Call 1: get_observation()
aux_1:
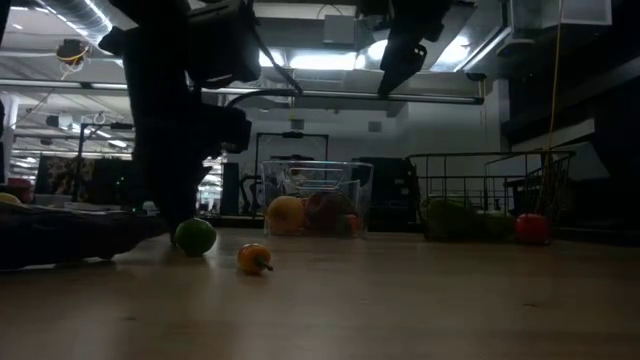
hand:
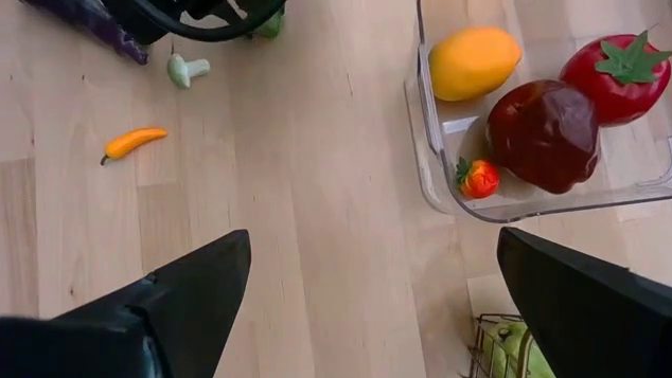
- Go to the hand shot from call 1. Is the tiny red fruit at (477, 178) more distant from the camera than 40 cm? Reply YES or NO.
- NO
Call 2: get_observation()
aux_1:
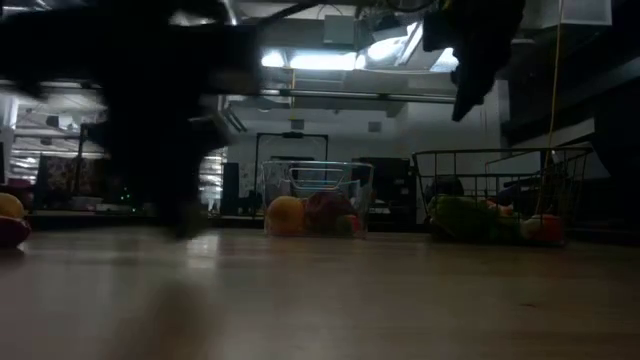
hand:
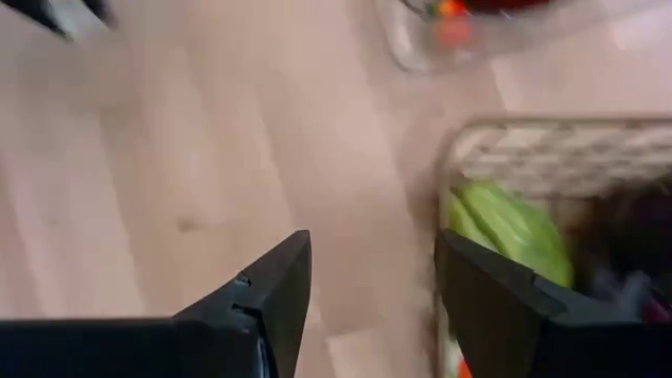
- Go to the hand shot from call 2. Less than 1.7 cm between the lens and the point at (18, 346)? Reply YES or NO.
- NO
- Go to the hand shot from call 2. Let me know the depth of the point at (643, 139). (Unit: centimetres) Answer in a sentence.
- It's 26.1 cm away.
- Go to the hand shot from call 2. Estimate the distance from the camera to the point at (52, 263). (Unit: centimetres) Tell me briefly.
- Maybe 29.8 cm.
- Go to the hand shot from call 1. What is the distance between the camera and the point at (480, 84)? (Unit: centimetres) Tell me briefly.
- About 27.4 cm from the camera.
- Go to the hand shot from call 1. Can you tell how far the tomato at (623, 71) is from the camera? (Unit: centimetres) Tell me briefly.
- Depth: 24.8 cm.
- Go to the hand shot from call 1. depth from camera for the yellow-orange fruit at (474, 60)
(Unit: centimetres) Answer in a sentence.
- That's 26.6 cm.
